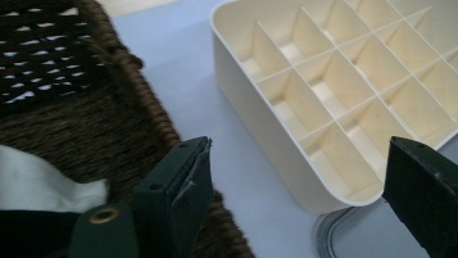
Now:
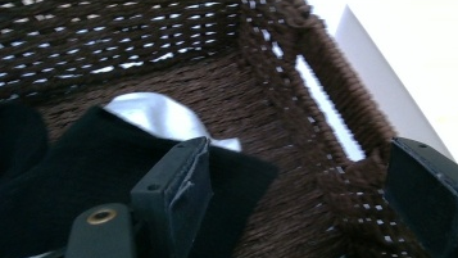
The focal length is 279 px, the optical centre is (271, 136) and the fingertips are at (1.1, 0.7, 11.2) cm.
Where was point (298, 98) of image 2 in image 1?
[159, 132]
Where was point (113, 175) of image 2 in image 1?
out of view
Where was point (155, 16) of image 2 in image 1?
out of view
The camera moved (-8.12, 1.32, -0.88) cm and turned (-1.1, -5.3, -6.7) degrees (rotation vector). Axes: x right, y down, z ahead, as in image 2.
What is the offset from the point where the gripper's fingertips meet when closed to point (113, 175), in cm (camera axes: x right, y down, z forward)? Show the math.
In image 1: out of view, so can't triangulate
Depth by eye ≈ 17.2 cm
Right of the camera = (x - centre x) * depth / focal length = (113 - 271) * 17.2 / 279 = -9.7 cm
Down from the camera = (y - centre y) * depth / focal length = (175 - 136) * 17.2 / 279 = 2.4 cm
From the fingertips = (right, down, depth) - fingertips = (-9.7, 2.4, 17.2) - (1.1, 0.7, 11.2) = (-10.8, 1.7, 6.0) cm
Between the fingers? no
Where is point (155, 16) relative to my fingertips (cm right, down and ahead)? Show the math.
In image 1: out of view, so can't triangulate
Depth by eye ≈ 21.1 cm
Right of the camera = (x - centre x) * depth / focal length = (155 - 271) * 21.1 / 279 = -8.8 cm
Down from the camera = (y - centre y) * depth / focal length = (16 - 136) * 21.1 / 279 = -9.1 cm
From the fingertips = (right, down, depth) - fingertips = (-8.8, -9.1, 21.1) - (1.1, 0.7, 11.2) = (-9.9, -9.8, 9.9) cm
Between the fingers? no
